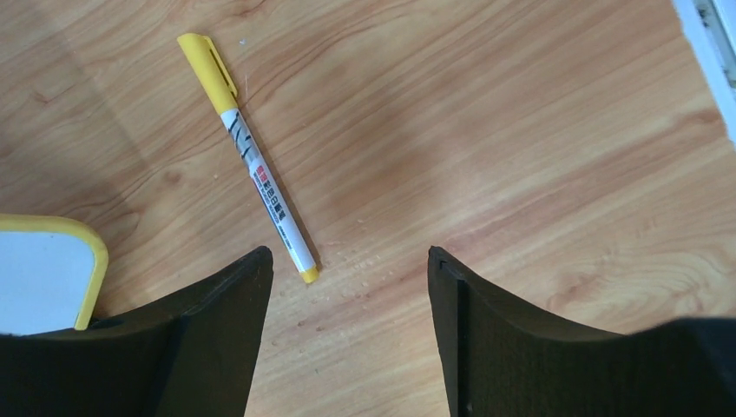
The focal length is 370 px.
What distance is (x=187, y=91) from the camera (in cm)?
19.6

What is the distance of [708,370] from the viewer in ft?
0.11

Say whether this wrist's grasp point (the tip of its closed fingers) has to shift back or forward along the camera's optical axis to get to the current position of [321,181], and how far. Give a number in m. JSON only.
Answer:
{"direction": "forward", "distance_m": 0.052}

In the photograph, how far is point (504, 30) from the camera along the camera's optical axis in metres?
0.18

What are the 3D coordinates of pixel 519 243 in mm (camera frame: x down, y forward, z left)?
(20, 201, -84)

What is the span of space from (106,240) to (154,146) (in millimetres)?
65

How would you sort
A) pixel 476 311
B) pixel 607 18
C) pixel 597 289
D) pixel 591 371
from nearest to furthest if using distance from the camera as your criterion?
pixel 591 371 < pixel 476 311 < pixel 607 18 < pixel 597 289

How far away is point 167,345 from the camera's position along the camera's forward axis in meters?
0.07

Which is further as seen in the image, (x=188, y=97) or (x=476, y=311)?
(x=188, y=97)

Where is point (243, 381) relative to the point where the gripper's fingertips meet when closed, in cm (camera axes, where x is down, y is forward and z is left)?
(3.4, -3.5, 3.1)

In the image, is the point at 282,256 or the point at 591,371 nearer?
the point at 591,371

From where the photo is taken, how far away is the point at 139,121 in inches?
7.92

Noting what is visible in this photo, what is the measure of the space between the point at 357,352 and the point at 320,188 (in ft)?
0.33

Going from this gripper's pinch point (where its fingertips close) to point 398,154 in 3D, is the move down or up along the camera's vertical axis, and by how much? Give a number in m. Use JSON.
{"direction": "up", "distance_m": 0.047}

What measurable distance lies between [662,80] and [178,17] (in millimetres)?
244

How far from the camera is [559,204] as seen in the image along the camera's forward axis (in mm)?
195

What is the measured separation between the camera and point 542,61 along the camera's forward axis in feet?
0.60

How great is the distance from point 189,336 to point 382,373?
16.6 cm

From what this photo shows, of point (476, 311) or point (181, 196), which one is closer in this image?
point (476, 311)

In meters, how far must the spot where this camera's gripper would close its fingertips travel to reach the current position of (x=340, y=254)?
0.06

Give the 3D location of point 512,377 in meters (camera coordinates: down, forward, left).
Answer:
(0.030, 0.065, -0.026)

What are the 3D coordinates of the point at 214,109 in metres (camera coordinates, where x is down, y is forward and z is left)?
(-0.052, 0.197, 0.079)

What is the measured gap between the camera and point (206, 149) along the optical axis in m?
0.20

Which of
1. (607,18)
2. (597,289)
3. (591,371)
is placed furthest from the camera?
(597,289)

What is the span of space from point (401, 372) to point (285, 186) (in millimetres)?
128

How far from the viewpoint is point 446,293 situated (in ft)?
0.38

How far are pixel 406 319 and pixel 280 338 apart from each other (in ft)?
0.25
